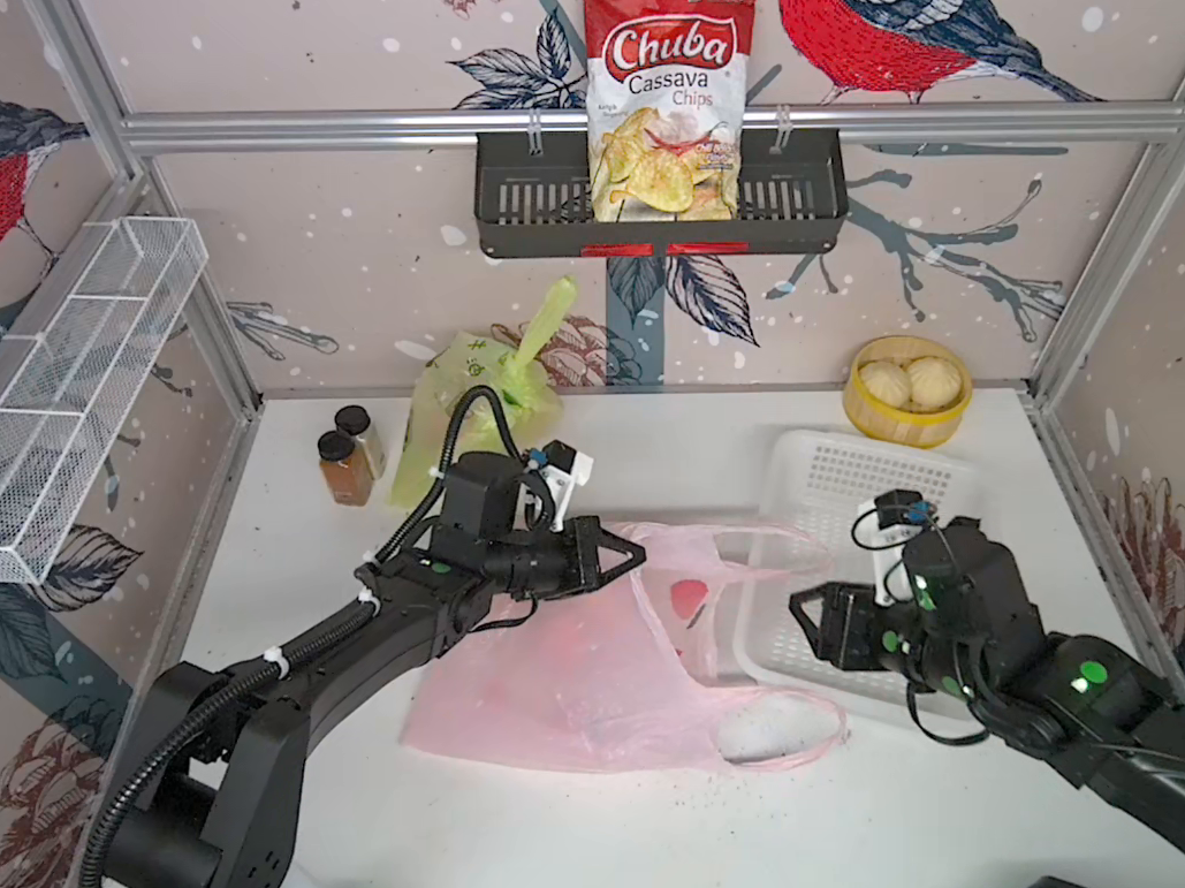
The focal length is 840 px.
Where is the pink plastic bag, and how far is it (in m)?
(609, 673), 0.875 m
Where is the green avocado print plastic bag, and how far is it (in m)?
(468, 359), 0.985 m
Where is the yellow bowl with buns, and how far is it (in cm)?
(902, 391), 115.2 cm
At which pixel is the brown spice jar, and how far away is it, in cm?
(347, 472), 105.8 cm
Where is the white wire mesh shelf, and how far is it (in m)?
(143, 263), 0.943 m
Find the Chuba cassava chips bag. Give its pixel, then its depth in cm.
(665, 137), 86.7 cm
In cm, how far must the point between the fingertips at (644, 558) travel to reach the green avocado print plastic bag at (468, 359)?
32.8
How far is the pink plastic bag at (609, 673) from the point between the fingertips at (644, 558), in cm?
13.3
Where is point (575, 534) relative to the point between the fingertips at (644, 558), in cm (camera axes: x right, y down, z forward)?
-6.7, -3.0, -8.0
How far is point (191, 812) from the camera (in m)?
0.461
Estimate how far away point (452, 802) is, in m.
0.863
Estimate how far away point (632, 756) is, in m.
0.809
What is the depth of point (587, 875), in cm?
82.0
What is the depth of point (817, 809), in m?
0.853
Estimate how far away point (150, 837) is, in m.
0.453
